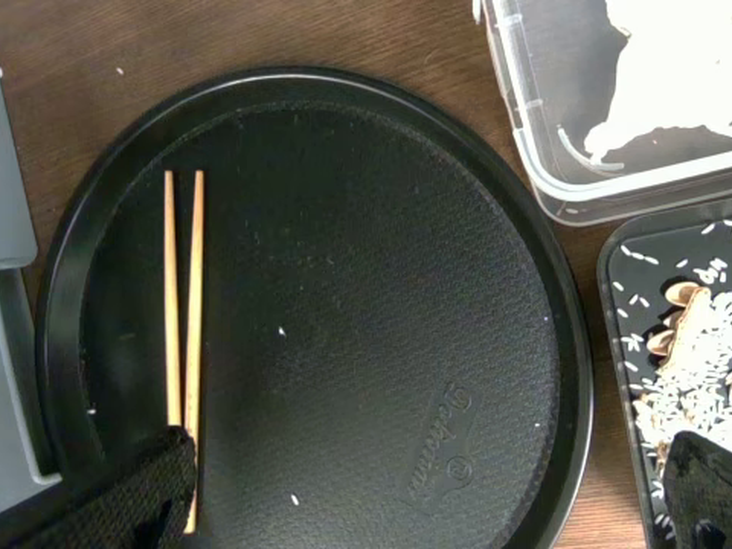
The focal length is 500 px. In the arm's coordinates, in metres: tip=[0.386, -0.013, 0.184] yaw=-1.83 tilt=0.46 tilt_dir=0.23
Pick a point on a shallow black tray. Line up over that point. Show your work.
Shallow black tray: pixel (395, 418)
Going straight down, the gripper lands at: (505, 328)
Error right in the picture ≈ -0.065 m
Error up in the picture ≈ -0.056 m
Picture right, in the arm's axes = (cos(yaw), sin(yaw)) = (cos(-1.83), sin(-1.83)) = (-0.256, -0.967)
Picture up, in the arm's axes = (-sin(yaw), cos(yaw)) = (0.967, -0.256)
Move = error right * picture right + error up * picture up = -0.065 * (-0.256, -0.967) + (-0.056) * (0.967, -0.256) = (-0.038, 0.077) m
Target = tip + move = (0.386, -0.013) + (-0.038, 0.077) = (0.348, 0.064) m
Distance to move = sqrt((-0.038)^2 + 0.077^2) = 0.086 m
Lined up before moving (within 0.02 m)? 0.086 >= 0.02, so no
